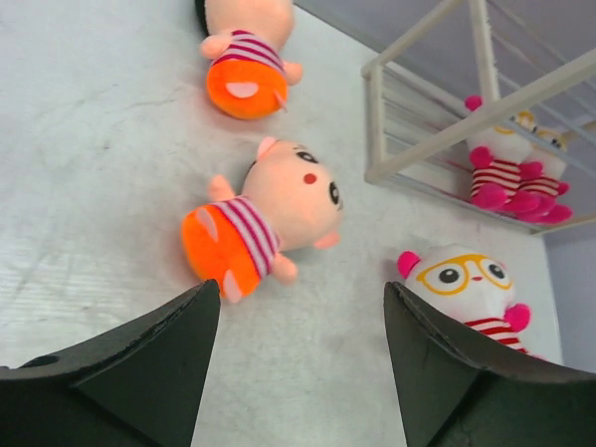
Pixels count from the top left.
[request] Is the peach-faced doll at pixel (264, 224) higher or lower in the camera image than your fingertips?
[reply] higher
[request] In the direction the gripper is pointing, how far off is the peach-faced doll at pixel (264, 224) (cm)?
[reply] 15.1
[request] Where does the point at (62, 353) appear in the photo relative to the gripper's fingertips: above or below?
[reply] below
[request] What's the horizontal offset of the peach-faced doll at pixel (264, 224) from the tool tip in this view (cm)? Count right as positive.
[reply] -4.4
